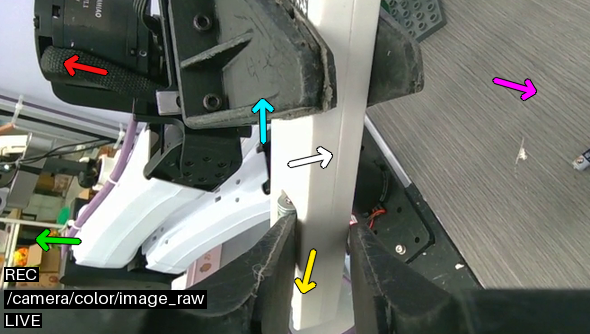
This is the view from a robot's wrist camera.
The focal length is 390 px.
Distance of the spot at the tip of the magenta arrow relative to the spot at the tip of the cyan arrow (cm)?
About 31.2 centimeters.

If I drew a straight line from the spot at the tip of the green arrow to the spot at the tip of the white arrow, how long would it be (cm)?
About 442.5 centimeters.

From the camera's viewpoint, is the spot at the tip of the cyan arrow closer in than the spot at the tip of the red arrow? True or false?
True.

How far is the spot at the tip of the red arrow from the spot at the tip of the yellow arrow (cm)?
About 17.4 centimeters.

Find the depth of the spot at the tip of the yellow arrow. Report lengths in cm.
About 14.2 centimeters.

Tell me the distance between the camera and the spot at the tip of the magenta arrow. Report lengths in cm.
About 33.0 centimeters.

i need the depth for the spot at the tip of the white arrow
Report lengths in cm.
About 11.6 centimeters.

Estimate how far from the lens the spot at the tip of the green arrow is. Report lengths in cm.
About 378.2 centimeters.

